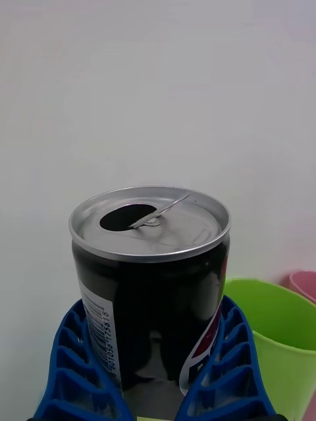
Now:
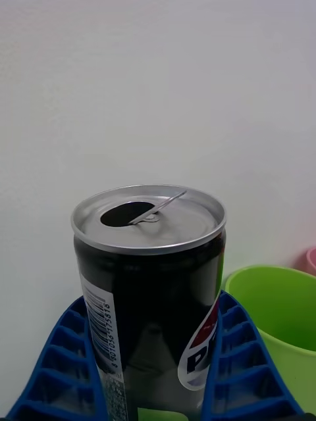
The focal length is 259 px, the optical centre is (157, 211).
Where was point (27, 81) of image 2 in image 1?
[91, 97]
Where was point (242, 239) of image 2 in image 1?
[237, 251]
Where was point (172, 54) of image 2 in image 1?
[200, 91]
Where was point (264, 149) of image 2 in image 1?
[263, 176]
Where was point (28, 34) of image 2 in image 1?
[99, 63]
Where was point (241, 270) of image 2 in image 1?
[233, 280]
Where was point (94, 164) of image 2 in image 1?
[128, 167]
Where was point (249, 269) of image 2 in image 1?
[241, 280]
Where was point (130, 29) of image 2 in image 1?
[172, 68]
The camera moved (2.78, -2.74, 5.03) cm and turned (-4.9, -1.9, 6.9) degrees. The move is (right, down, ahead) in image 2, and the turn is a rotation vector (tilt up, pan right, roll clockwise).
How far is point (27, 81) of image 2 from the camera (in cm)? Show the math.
Match in image 1: (91, 97)
Lens distortion: small
Corrected for the turn = (91, 97) rotated by (4.9, 1.9, -6.9) degrees = (83, 79)
Disparity in x = 83 - 27 = 56 px
Pixels from centre = 83 - 157 = -74 px
Depth = (focal length * move right - pixels from centre * move ahead) / disparity = (259 * 2.78 - (-74) * 5.03) / 56 = (720.02 - (-372.22)) / 56 = 1092.24 / 56 = 19.5 cm
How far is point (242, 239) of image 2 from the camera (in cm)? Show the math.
Match in image 1: (237, 251)
Lens distortion: small
Corrected for the turn = (237, 251) rotated by (4.9, 1.9, -6.9) degrees = (249, 219)
Disparity in y = 219 - 239 = -20 px
Pixels from centre = 219 - 211 = 8 px
Depth = (focal length * move down - pixels from centre * move ahead) / disparity = (259 * (-2.74) - 8 * 5.03) / (-20) = (-709.66 - 40.24) / (-20) = -749.9 / (-20) = 37.5 cm
